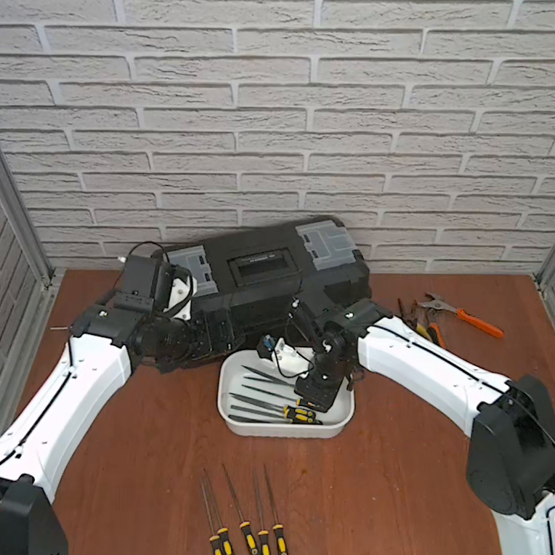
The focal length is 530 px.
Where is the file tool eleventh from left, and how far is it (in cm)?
(296, 418), 97.0 cm
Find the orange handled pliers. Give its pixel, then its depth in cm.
(432, 304), 116.6 cm
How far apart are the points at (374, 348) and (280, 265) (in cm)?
41.0
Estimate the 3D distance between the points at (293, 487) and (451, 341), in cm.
47.5
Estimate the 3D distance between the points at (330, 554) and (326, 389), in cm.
26.7
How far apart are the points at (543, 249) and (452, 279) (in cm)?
21.3
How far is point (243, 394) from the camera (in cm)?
101.8
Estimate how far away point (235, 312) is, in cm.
94.1
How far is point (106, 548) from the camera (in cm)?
84.5
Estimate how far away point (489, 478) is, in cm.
54.7
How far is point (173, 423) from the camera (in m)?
0.99
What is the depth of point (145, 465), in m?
0.94
